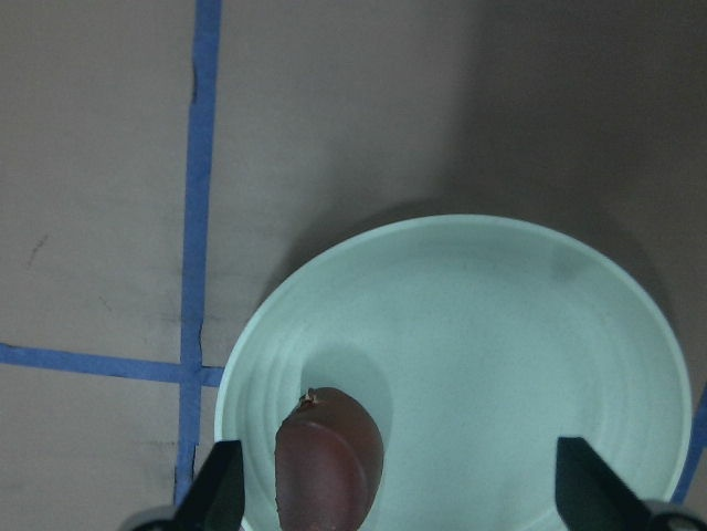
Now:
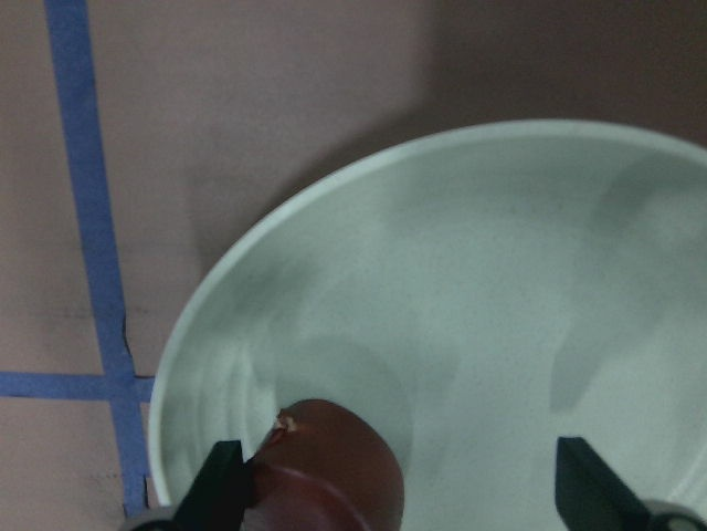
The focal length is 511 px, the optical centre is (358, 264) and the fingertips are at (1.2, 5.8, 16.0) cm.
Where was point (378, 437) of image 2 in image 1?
[370, 417]
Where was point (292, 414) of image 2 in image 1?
[315, 392]
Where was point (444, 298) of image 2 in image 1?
[419, 322]
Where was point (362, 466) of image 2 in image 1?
[358, 429]
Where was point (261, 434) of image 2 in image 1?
[285, 413]
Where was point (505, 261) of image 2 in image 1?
[460, 300]
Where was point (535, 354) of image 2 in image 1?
[479, 367]
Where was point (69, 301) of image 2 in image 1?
[167, 309]
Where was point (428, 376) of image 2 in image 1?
[405, 378]
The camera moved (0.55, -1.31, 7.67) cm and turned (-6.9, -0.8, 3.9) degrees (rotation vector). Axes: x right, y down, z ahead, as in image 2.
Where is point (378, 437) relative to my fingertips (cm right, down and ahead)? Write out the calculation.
Match in image 1: (370, 417)
Lens distortion: small
With the camera's turn undone = (370, 417) rotated by (6.9, 0.8, -3.9) degrees = (385, 351)
Shift in y = 351 − 437 = -86 px
Pixels from centre = 351 − 264 = 87 px
Depth = (focal length × move down − pixels from centre × move ahead) ÷ shift = (511 × (-1.31) − 87 × 7.67) ÷ (-86) = (-669.41 − 667.29) ÷ (-86) = -1336.7 ÷ (-86) = 15.5 cm
Right of the camera = (x − centre x) × depth ÷ focal length = (378 − 358) × 15.5 ÷ 511 = 0.6 cm
Down from the camera = (y − centre y) × depth ÷ focal length = (437 − 264) × 15.5 ÷ 511 = 5.2 cm
From the fingertips = (right, down, depth) − fingertips = (0.6, 5.2, 15.5) − (1.2, 5.8, 16.0) = (-0.6, -0.6, -0.5) cm
Would the fingertips close on that exact spot? yes
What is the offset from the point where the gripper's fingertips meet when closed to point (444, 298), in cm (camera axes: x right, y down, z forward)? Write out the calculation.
Match in image 1: (419, 322)
Lens distortion: small
With the camera's turn undone = (419, 322) rotated by (6.9, 0.8, -3.9) degrees = (428, 256)
Shift in y = 256 − 298 = -42 px
Pixels from centre = 256 − 264 = -8 px
Depth = (focal length × move down − pixels from centre × move ahead) ÷ shift = (511 × (-1.31) − (-8) × 7.67) ÷ (-42) = (-669.41 − (-61.36)) ÷ (-42) = -608.05 ÷ (-42) = 14.5 cm
Right of the camera = (x − centre x) × depth ÷ focal length = (444 − 358) × 14.5 ÷ 511 = 2.4 cm
Down from the camera = (y − centre y) × depth ÷ focal length = (298 − 264) × 14.5 ÷ 511 = 1.0 cm
From the fingertips = (right, down, depth) − fingertips = (2.4, 1.0, 14.5) − (1.2, 5.8, 16.0) = (1.2, -4.8, -1.5) cm
Would the fingertips close on that exact spot? no
